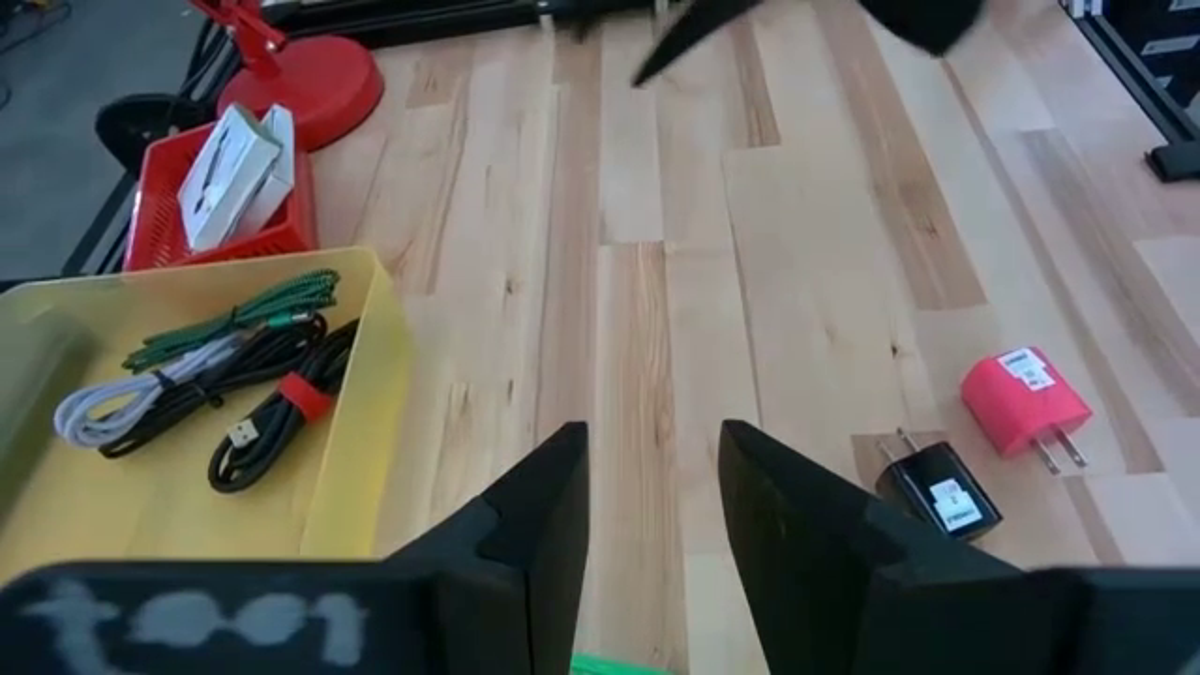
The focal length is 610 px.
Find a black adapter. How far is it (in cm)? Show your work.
Location: (938, 492)
Edge pixels: (883, 453), (1001, 518)
Size in pixels = sqrt((1001 - 883)^2 + (518 - 453)^2) = 135 px
True size ≈ 6.0 cm
Distance = focal length * true size / size in pixels = 610 * 6.0 / 135 = 27.1 cm
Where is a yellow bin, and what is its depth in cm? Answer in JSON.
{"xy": [357, 357], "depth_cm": 30.8}
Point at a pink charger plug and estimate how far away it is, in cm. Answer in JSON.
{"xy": [1022, 398], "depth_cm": 27.2}
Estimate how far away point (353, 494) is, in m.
0.298
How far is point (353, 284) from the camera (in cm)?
35.8
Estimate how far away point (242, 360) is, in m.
0.369
